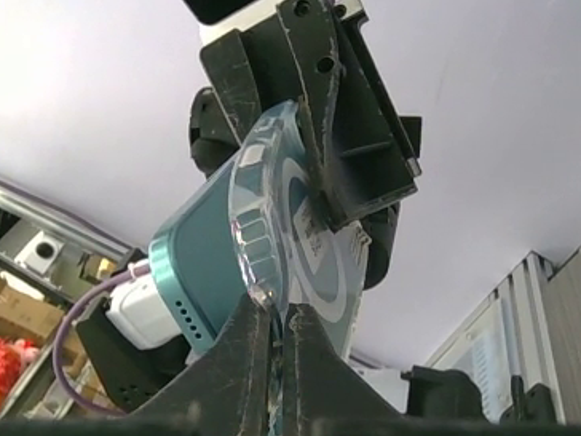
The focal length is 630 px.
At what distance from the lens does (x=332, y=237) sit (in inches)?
9.17

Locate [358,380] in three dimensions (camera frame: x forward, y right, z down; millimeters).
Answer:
(93, 10, 24)

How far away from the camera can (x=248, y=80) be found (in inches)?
11.39

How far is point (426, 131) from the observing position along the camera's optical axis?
28.51 inches

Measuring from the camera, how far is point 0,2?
72.2cm

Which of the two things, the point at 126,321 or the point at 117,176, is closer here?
the point at 126,321

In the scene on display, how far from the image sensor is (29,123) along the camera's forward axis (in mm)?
803

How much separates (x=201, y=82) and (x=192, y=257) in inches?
22.60

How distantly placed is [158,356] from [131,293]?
0.06 meters

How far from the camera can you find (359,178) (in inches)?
10.84

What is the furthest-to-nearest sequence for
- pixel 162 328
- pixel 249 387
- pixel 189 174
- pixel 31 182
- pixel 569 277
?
pixel 31 182 > pixel 189 174 > pixel 569 277 > pixel 162 328 > pixel 249 387

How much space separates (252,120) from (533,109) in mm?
497

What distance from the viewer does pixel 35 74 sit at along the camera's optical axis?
2.502 ft

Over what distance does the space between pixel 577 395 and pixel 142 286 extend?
0.41m

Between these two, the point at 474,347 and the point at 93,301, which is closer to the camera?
the point at 93,301

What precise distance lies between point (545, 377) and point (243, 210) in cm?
56.9

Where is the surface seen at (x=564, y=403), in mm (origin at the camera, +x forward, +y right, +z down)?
(585, 260, 176)

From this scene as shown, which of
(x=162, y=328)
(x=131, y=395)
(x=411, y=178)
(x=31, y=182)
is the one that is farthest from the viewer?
(x=31, y=182)

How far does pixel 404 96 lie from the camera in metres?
0.71

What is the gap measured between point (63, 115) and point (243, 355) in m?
0.75

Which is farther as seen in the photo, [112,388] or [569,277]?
[569,277]

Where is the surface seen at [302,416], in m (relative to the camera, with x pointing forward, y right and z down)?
(0.078, 0.002, 0.025)

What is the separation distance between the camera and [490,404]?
70.7 cm
